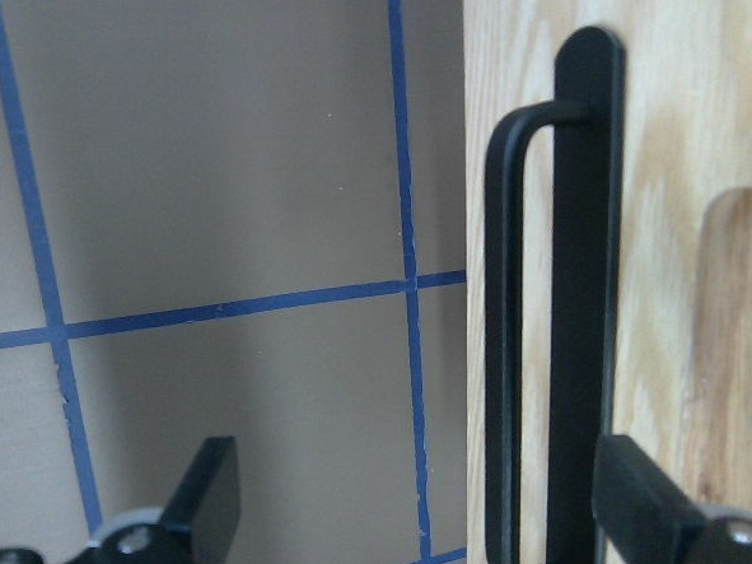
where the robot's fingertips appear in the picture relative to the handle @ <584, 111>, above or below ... below
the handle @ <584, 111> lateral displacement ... 6cm to the right
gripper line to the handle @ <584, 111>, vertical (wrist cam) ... 9cm up
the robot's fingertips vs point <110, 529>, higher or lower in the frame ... higher
